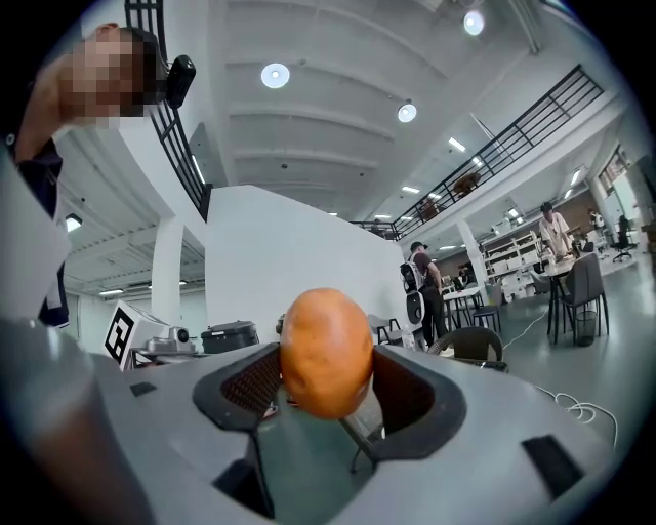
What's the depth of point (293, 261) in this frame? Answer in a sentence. Point (293, 261) sits 237 cm from the camera.
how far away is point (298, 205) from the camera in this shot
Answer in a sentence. The depth of point (298, 205) is 270 cm.
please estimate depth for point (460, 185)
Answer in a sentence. Measured from the camera, point (460, 185) is 315 cm away.
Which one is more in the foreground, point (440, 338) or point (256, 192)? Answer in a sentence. Looking at point (440, 338) and point (256, 192), what sits nearer the lens is point (440, 338).
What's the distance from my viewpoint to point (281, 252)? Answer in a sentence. In camera coordinates, point (281, 252) has a depth of 234 cm.
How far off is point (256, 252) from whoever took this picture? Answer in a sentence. From the lens, point (256, 252) is about 222 cm away.
